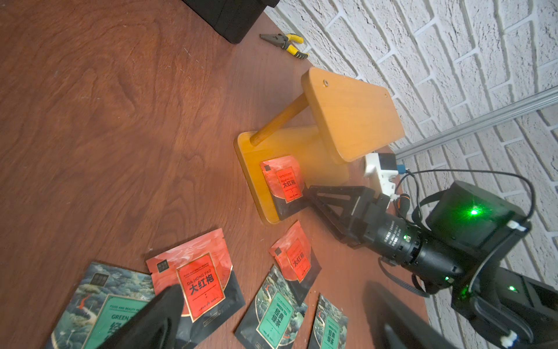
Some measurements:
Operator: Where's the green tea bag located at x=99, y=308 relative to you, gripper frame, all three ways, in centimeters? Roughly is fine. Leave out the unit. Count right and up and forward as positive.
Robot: [-14, -7, +3]
